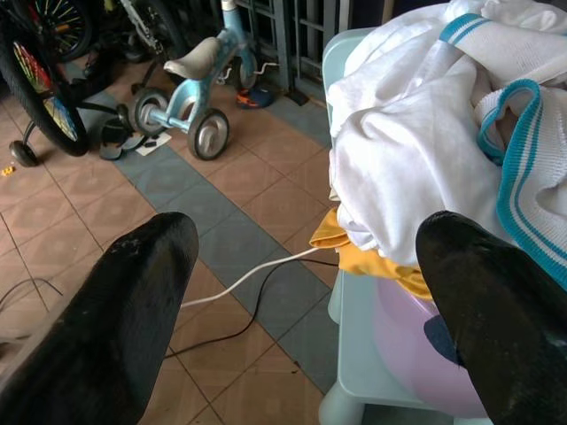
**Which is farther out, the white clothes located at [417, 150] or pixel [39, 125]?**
That's pixel [39, 125].

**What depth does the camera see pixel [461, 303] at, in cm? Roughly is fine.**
About 8 centimetres.

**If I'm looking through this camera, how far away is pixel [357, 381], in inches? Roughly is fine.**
Pixel [357, 381] sits about 19 inches away.

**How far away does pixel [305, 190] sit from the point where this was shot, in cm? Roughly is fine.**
Roughly 104 centimetres.

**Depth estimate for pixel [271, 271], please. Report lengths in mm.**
919 millimetres from the camera.

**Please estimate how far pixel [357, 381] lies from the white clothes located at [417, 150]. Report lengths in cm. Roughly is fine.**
39 centimetres or so.

